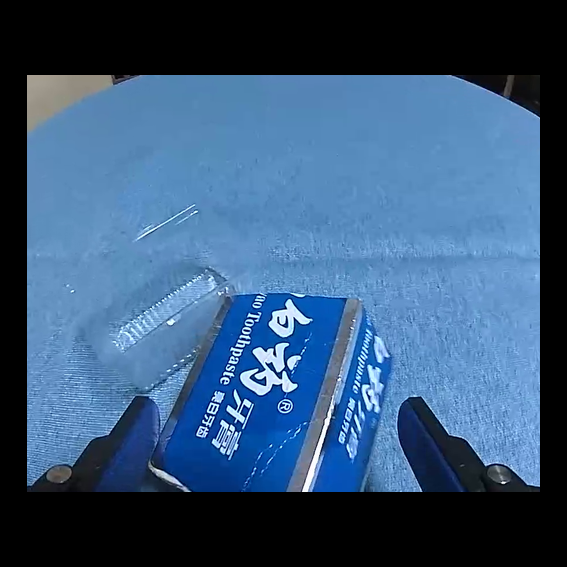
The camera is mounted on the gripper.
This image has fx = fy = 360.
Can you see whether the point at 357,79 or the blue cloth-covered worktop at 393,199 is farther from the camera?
It's the point at 357,79.
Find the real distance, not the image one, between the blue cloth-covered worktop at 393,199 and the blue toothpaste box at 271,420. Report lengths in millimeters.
Somewhere around 177 millimetres.
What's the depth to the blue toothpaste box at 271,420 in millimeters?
About 107 millimetres from the camera.
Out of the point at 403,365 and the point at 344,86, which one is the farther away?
I'd go with the point at 344,86.
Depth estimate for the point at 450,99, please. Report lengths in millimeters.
It's 350 millimetres away.
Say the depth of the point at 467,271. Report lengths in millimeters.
The camera is 191 millimetres from the point at 467,271.
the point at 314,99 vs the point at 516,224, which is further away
The farther one is the point at 314,99.
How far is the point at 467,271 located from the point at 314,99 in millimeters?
240 millimetres or so.
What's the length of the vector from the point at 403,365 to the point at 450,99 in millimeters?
The distance is about 352 millimetres.
